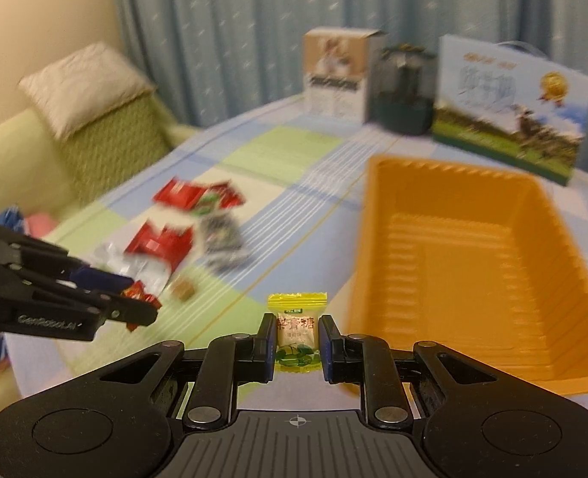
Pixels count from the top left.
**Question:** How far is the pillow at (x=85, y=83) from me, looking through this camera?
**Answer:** 869 mm.

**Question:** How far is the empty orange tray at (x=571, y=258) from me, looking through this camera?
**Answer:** 206 mm.

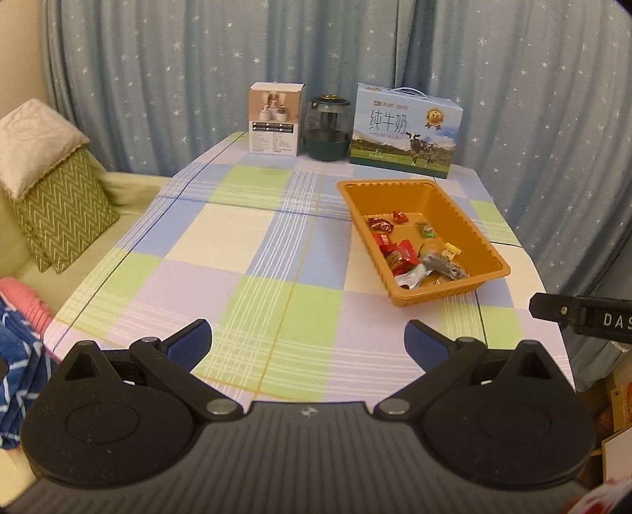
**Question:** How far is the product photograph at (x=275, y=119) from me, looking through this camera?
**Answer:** 706 mm.

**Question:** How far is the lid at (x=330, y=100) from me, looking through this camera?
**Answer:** 668 mm.

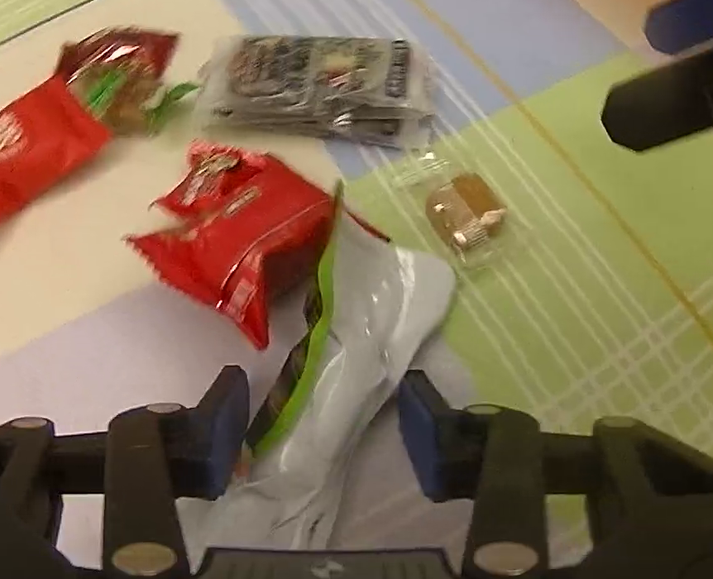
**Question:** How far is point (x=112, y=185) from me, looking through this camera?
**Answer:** 214 mm.

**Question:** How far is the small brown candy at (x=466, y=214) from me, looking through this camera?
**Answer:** 194 mm.

